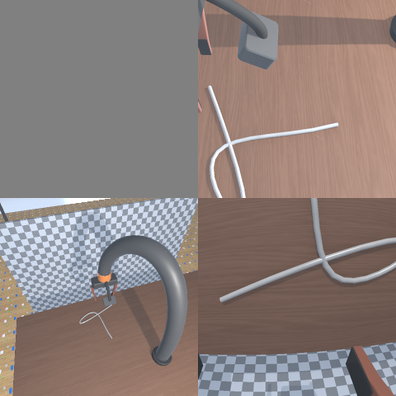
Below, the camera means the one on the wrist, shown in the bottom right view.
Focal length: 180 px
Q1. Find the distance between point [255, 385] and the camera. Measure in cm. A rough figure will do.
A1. 55 cm

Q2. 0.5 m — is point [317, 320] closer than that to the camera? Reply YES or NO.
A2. YES

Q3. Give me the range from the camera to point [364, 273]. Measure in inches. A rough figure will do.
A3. 8 in

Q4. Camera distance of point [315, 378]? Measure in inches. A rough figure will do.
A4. 23 in

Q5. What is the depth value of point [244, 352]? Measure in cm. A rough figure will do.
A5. 24 cm

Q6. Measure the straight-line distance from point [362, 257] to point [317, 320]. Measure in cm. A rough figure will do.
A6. 9 cm

